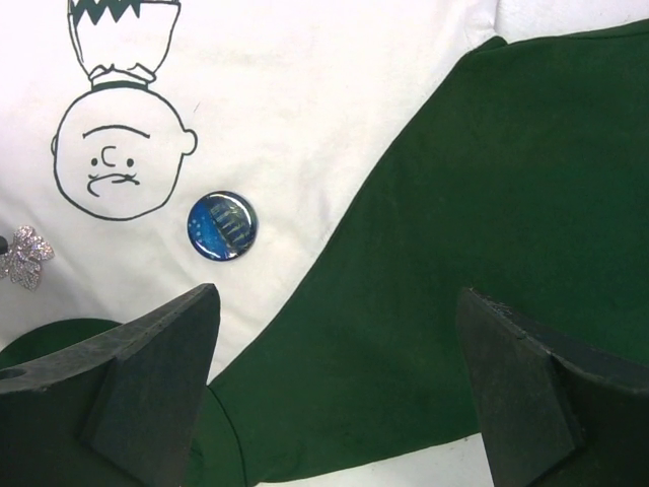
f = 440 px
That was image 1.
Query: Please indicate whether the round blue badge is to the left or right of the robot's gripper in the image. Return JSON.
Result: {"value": "left"}
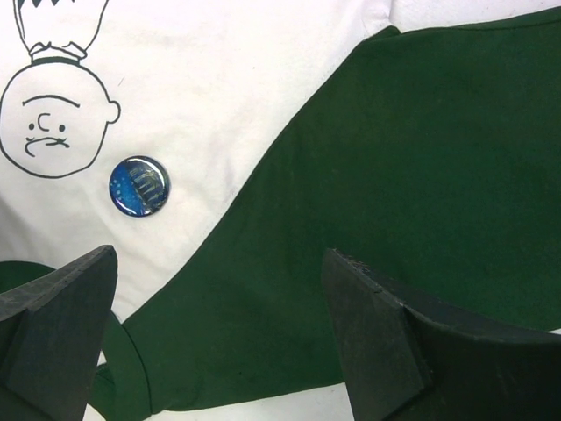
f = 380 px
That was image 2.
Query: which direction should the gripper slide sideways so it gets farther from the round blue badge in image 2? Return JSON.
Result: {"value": "right"}
